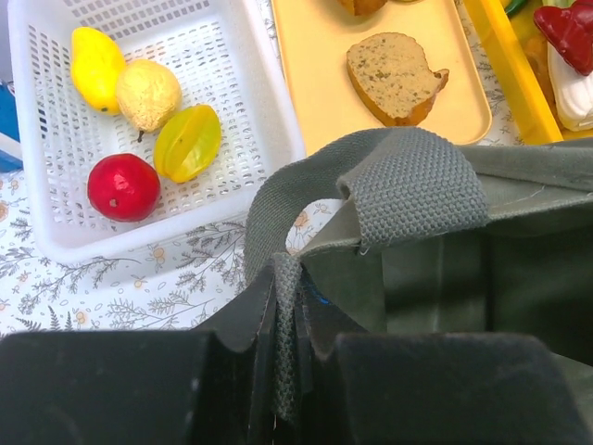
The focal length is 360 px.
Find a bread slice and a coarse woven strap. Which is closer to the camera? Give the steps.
Bread slice: at (392, 78), depth ≈ 41.6 cm
Coarse woven strap: at (412, 187), depth ≈ 10.0 cm
Comparison: 10.0 < 41.6
Answer: coarse woven strap
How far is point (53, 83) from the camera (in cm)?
42.2
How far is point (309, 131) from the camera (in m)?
0.435
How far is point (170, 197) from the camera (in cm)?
43.9
